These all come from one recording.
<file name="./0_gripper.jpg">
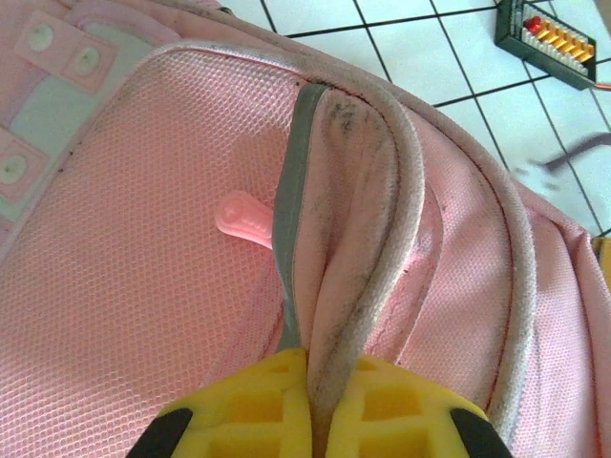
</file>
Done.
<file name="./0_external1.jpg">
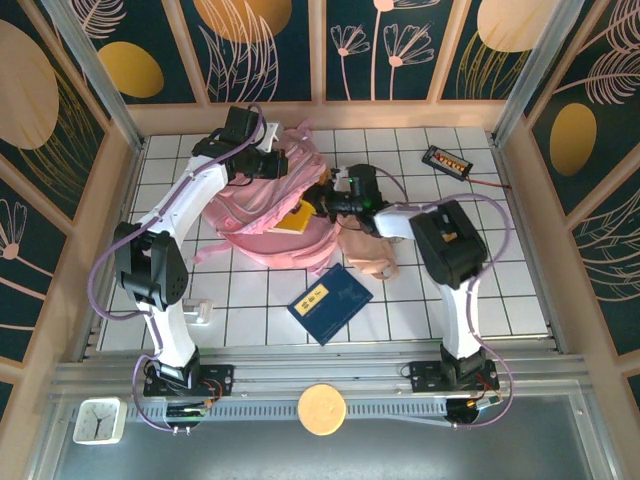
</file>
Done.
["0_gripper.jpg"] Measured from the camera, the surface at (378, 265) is 7.8cm away.
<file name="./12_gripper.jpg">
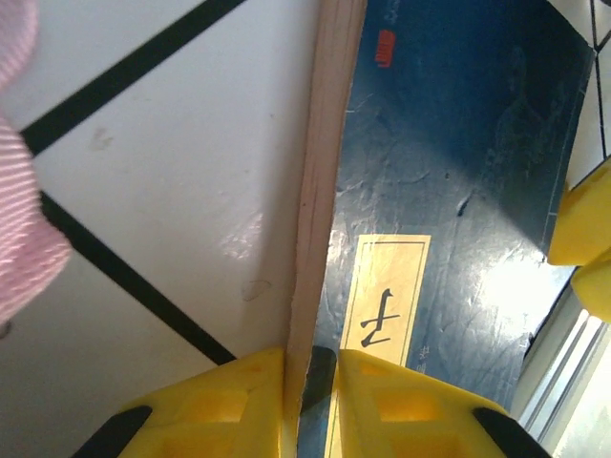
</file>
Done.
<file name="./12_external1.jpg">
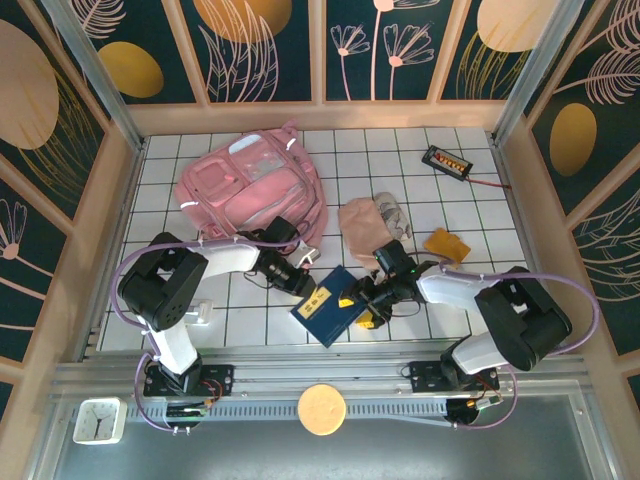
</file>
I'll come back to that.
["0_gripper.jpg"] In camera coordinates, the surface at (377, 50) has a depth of 37.9cm.
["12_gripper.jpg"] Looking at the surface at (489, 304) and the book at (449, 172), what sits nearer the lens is the book at (449, 172).
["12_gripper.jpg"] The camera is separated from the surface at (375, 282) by 9.7cm.
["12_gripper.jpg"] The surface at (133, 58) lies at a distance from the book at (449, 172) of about 8.3cm.
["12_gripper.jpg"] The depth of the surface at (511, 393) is 15.9cm.
